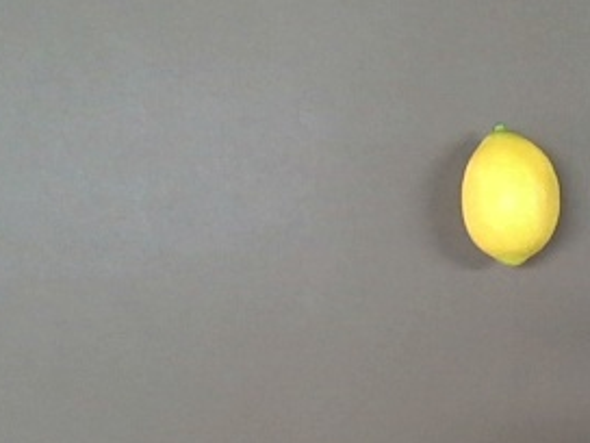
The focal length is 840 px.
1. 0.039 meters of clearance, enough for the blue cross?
I can't spot any blue cross.
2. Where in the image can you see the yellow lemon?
column 510, row 196
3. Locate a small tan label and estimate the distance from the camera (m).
I'd need a view that shows the small tan label, and this one doesn't.
